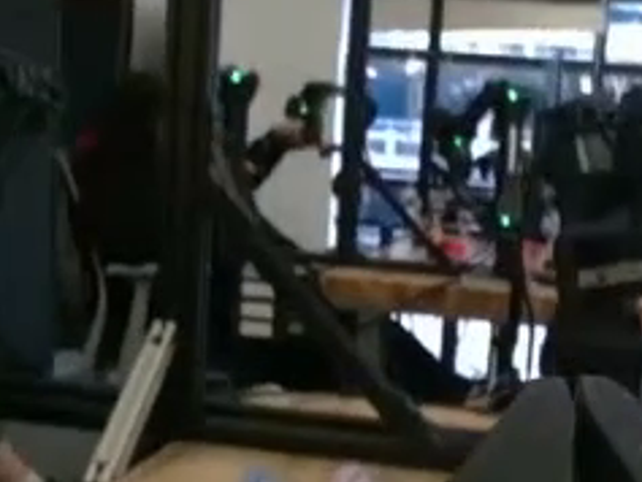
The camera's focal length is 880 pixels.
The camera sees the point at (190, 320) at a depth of eighty-one centimetres.
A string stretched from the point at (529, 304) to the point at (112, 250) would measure one hundred twenty-one centimetres.
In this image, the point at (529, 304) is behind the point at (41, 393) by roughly seventy-nine centimetres.
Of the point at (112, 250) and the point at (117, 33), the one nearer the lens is the point at (112, 250).
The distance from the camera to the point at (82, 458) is seventy-seven centimetres.
